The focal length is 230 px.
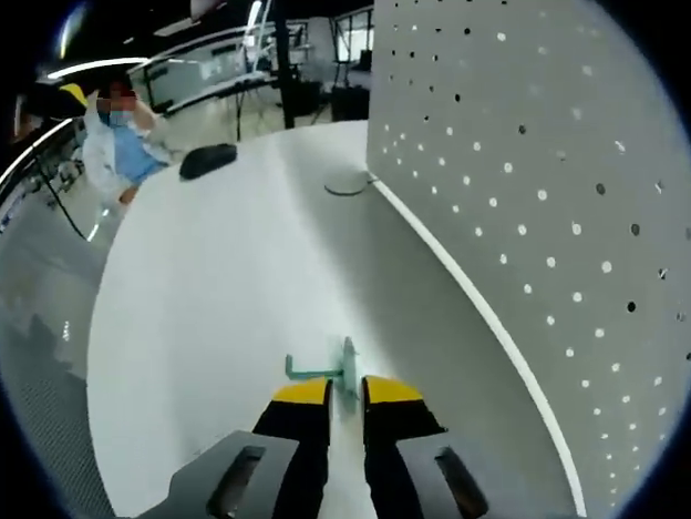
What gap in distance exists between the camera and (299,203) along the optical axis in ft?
0.779

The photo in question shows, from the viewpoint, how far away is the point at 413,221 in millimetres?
219

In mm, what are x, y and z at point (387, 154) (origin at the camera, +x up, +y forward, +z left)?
(106, 218, -42)

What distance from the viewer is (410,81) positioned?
0.469ft

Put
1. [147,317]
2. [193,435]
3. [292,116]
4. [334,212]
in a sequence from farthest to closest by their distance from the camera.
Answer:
[292,116], [334,212], [147,317], [193,435]

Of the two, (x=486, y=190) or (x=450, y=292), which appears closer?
(x=486, y=190)

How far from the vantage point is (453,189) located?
0.503 ft

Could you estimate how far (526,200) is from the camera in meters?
0.099

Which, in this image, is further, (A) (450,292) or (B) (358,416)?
(A) (450,292)

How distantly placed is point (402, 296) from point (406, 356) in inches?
1.80

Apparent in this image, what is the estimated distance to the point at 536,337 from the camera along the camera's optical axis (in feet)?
0.357

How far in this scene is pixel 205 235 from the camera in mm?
207

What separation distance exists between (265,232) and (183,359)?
13.3 cm

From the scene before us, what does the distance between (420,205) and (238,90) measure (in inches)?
22.50

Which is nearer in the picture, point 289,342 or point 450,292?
point 289,342

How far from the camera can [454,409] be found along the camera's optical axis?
0.112 m

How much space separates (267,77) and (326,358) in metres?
0.658

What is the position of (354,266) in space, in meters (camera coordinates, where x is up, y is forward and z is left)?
(-0.006, 0.185, -0.007)

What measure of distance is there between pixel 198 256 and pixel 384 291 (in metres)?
0.169

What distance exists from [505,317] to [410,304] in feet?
0.239

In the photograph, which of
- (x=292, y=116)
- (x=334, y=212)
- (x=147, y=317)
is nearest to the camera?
(x=147, y=317)

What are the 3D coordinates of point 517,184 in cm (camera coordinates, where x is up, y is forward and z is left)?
(4.3, 10.1, -9.7)

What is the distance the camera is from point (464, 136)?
0.408ft
